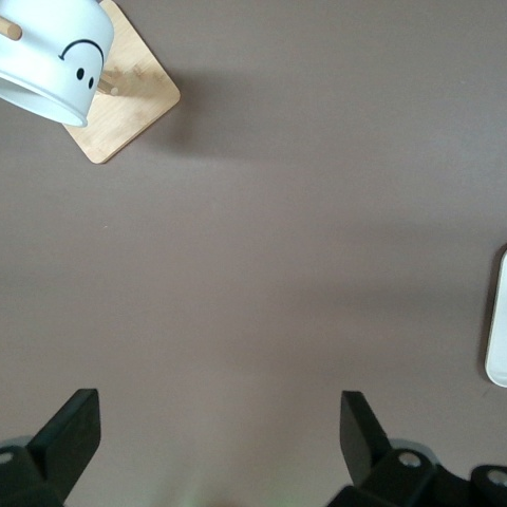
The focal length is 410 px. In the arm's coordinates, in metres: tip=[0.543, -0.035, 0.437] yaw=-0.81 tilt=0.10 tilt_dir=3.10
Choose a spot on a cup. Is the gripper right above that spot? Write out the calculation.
Cup: at (47, 73)
Spot straight below the gripper: (260, 253)
Offset right in the image ≈ -0.142 m
Offset up in the image ≈ 0.175 m
Image right, in the arm's axes = (cos(yaw), sin(yaw)) = (cos(-0.81), sin(-0.81)) = (0.689, -0.724)
Image up, in the arm's axes = (-sin(yaw), cos(yaw)) = (0.724, 0.689)
Move = offset right × image right + offset up × image up = -0.142 × (0.689, -0.724) + 0.175 × (0.724, 0.689) = (0.029, 0.223) m
Goal = tip + move = (0.543, -0.035) + (0.029, 0.223) = (0.572, 0.188) m
Distance to move = √(0.029² + 0.223²) = 0.225 m
Lined up (within 0.02 m)? 0.225 ≥ 0.02, so no
